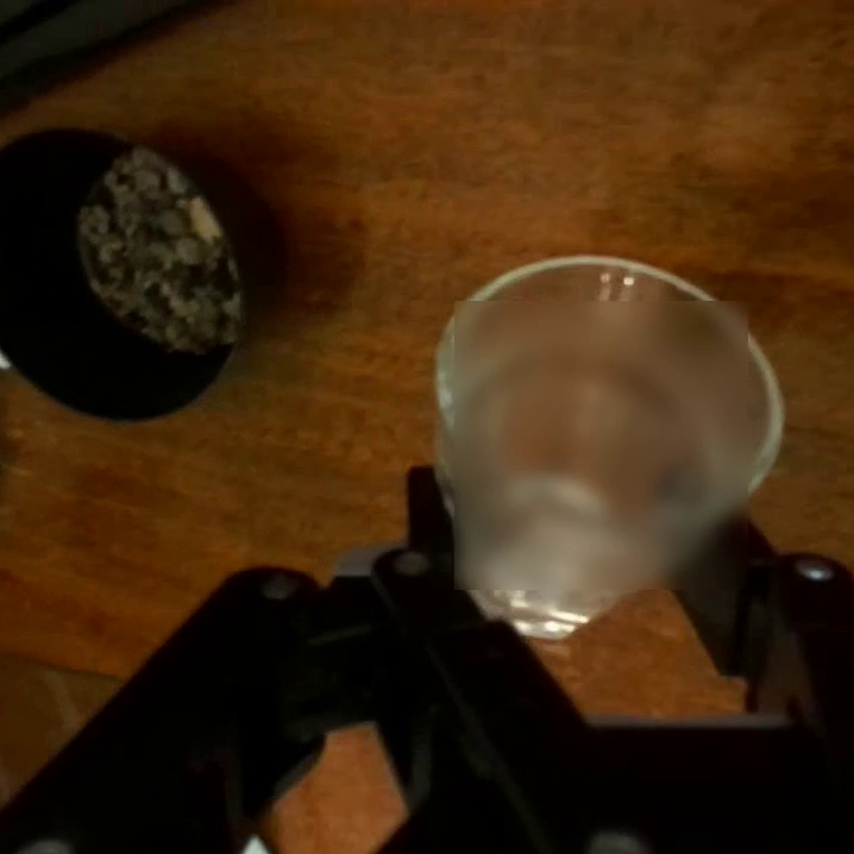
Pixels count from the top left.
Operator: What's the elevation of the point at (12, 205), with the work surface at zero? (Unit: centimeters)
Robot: 1.9
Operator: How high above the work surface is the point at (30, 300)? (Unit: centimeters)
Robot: 2.1
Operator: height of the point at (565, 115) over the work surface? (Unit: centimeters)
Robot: 0.0
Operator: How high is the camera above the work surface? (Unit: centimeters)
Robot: 21.9
